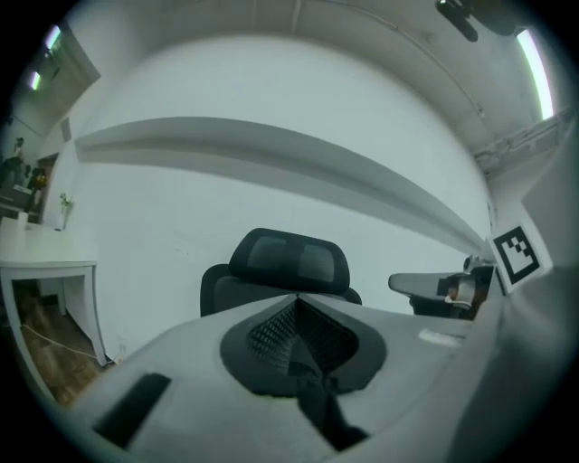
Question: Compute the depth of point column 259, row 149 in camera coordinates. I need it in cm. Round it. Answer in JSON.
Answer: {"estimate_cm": 54}

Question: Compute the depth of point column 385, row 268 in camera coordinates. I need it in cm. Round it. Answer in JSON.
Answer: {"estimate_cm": 57}

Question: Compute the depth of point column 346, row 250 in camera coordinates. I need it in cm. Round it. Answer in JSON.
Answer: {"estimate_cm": 55}

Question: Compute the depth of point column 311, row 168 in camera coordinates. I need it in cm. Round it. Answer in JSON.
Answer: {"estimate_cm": 58}

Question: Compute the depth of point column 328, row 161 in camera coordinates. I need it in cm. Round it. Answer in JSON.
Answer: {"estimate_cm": 53}

